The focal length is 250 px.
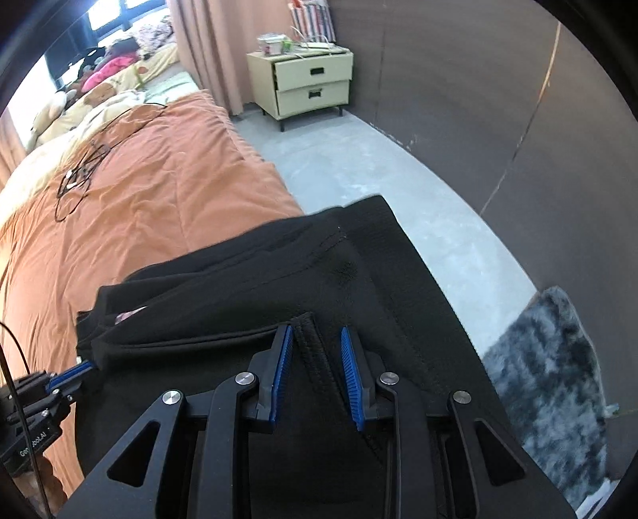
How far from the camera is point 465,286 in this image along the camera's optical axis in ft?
2.618

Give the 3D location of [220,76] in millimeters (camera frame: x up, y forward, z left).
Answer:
(1206, 1132, 595)

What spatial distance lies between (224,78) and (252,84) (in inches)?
7.52

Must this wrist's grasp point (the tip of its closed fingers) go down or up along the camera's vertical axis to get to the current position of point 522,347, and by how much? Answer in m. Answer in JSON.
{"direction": "down", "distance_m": 0.216}

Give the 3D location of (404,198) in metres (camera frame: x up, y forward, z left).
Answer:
(0.321, 1.024, -0.379)

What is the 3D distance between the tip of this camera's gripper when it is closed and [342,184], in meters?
1.006

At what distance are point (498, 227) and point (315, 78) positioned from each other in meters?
1.209

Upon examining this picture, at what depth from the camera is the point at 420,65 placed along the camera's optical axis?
806 mm

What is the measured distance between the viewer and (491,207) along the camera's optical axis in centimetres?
96.2

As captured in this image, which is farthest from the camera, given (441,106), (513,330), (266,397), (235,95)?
(235,95)

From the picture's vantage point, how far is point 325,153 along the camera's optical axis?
1.172 meters

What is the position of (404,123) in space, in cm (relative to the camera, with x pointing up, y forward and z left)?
(79.4, 113.1, -46.7)

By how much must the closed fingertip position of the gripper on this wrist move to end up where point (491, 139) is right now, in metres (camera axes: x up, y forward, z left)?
(0.598, 0.643, -0.733)

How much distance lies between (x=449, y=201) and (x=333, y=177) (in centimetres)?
54.5

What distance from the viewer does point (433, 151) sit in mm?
1087

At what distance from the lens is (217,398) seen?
0.206 ft

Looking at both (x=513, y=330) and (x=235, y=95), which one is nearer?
(x=513, y=330)

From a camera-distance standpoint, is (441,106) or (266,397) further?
(441,106)

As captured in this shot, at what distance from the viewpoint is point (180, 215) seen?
230 mm

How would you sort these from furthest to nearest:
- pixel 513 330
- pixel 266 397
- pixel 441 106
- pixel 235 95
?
pixel 235 95 → pixel 441 106 → pixel 513 330 → pixel 266 397

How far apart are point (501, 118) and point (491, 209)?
0.442 metres

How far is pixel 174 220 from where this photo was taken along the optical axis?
229mm

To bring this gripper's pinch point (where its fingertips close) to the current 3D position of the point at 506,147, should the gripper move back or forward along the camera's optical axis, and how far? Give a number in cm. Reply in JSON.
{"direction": "forward", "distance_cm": 60.0}

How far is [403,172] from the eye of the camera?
1123 millimetres

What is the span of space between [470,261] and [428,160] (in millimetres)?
619

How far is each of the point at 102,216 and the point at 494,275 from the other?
44.55 inches

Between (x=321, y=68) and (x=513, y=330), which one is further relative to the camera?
(x=321, y=68)
